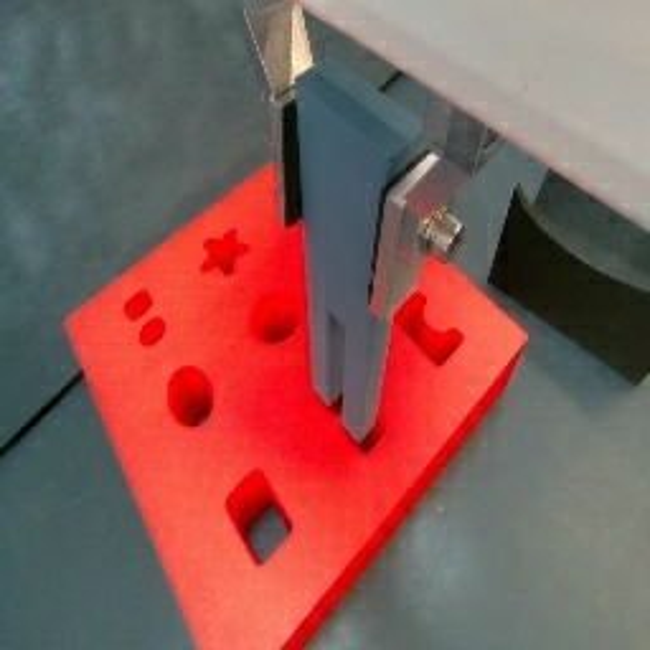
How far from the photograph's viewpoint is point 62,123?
315mm

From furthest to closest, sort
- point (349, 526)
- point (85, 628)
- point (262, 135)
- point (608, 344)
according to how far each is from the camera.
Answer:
1. point (262, 135)
2. point (608, 344)
3. point (85, 628)
4. point (349, 526)

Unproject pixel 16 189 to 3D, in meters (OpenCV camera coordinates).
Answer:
(-0.230, -0.079, 0.301)

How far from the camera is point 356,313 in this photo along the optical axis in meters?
0.157

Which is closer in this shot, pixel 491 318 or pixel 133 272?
pixel 491 318

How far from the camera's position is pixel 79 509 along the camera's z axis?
0.278 metres

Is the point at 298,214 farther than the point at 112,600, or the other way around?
the point at 112,600

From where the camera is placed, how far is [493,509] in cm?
25.5

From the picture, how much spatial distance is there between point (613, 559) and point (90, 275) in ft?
1.316

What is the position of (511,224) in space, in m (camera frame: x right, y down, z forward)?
(0.144, -0.057, 0.294)

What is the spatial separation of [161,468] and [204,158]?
8.97 inches

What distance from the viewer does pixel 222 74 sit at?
37.6 cm

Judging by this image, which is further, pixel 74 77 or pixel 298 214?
pixel 74 77

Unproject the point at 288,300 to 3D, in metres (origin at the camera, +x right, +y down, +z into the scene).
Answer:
(-0.021, -0.015, 0.290)

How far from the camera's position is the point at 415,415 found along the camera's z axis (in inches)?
9.25

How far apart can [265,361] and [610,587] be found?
0.229 m

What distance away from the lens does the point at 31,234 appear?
306mm

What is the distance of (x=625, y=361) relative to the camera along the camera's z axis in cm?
28.2

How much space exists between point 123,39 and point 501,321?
0.347 m

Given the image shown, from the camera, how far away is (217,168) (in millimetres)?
376

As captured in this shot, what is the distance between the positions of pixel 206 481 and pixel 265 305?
0.103 m

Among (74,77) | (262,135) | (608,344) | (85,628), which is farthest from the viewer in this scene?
(262,135)

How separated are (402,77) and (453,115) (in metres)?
0.449
